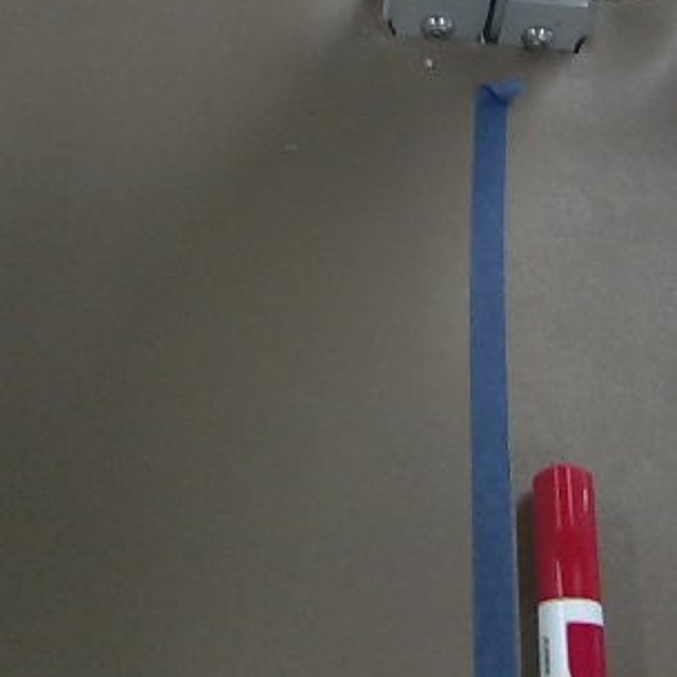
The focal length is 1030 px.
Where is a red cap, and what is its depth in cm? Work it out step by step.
Location: (564, 499)
Edge pixels: (561, 466), (569, 597)
Apparent size = √((569 − 561)² + (597 − 466)²) = 131 px
Physical size ≈ 3.1 cm
Depth = focal length × physical size ÷ apparent size = 1030 × 3.1 ÷ 131 = 24.4 cm
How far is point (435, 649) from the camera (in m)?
0.238
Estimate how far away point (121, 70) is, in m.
0.318
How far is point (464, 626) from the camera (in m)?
0.241
